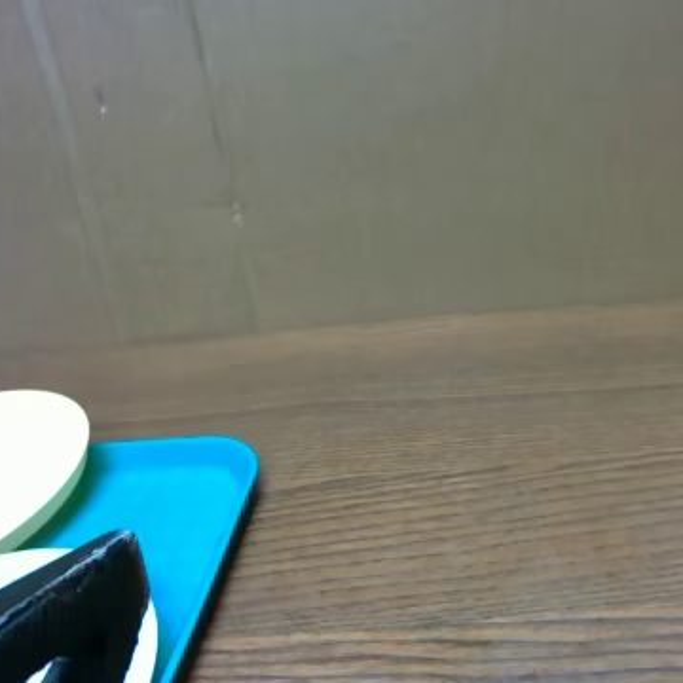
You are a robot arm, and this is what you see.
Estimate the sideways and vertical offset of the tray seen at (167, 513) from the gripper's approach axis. Move the gripper 17.0 cm to the left and 18.8 cm down.
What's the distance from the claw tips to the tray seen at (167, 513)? About 34.3 cm from the tray seen at (167, 513).
